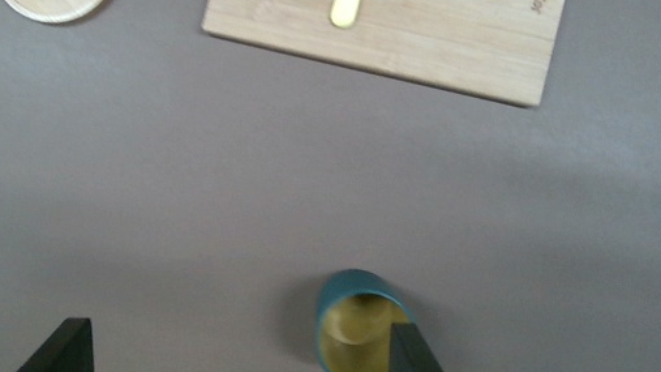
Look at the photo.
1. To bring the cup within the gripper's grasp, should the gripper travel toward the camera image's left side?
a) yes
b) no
b
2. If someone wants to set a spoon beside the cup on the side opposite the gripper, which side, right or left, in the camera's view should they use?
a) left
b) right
b
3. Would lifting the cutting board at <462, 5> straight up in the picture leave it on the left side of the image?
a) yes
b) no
b
